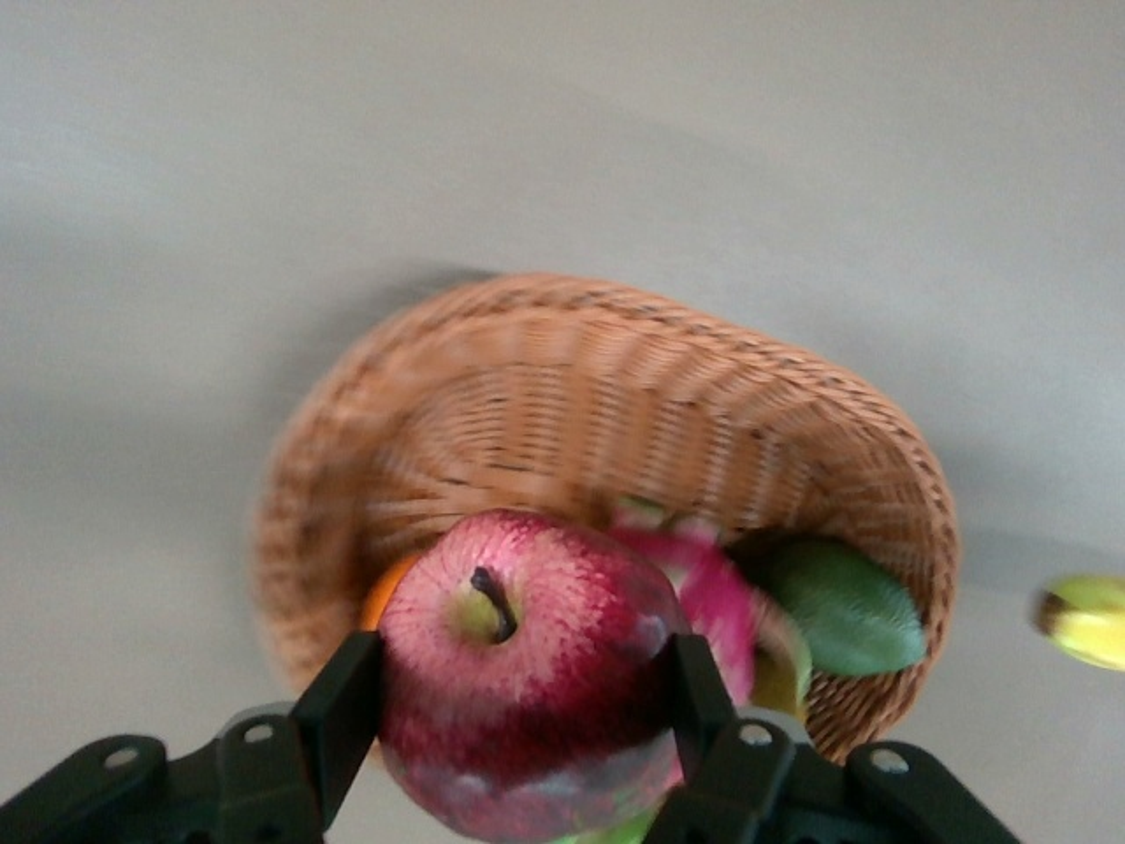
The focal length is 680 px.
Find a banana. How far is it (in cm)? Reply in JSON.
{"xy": [1080, 607], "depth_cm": 42.3}
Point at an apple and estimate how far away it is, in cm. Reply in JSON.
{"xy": [524, 728], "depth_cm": 13.0}
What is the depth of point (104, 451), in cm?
30.8
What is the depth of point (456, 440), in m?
0.324
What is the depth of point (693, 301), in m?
0.356
